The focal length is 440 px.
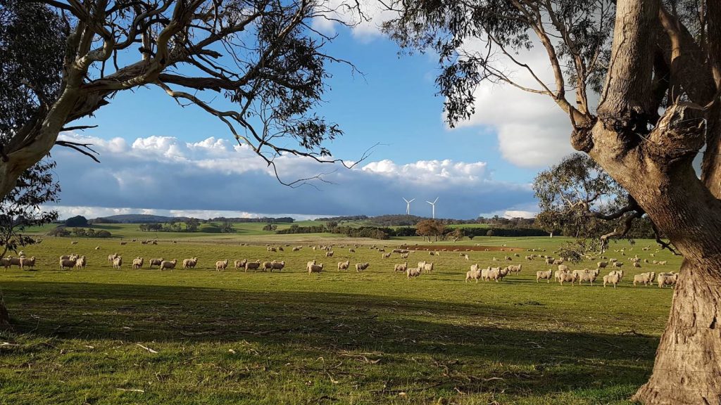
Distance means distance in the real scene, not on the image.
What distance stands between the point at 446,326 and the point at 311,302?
7247mm

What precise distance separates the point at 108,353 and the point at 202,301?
9436 mm

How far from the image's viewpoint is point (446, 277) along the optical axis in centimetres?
3728

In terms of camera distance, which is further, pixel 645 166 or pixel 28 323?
pixel 28 323

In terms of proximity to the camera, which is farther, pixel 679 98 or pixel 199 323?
pixel 199 323

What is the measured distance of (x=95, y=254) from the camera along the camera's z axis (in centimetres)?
5381

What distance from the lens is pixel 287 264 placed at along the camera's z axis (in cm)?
4784

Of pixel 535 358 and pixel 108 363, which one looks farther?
pixel 535 358

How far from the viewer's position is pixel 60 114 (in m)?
10.6

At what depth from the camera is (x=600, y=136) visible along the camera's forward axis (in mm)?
6469

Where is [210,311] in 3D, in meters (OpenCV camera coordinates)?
(-5.01, 3.64, 14.77)

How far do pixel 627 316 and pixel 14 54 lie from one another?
24.3 metres

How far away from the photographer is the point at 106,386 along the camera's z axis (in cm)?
658

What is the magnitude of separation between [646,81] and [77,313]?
1486 centimetres

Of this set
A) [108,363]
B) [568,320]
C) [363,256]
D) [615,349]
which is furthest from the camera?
[363,256]

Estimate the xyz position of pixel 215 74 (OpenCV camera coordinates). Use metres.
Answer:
(-4.33, -3.83, 13.22)

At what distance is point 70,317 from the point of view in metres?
12.0

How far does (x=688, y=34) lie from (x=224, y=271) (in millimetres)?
37279

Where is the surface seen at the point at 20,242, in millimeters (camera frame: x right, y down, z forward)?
(-12745, 1519, 16562)

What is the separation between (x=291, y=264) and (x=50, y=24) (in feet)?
119

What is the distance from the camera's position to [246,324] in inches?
484

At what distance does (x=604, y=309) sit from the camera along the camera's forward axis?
21.5 meters

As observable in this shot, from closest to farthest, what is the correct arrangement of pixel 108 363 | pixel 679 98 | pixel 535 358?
pixel 679 98
pixel 108 363
pixel 535 358
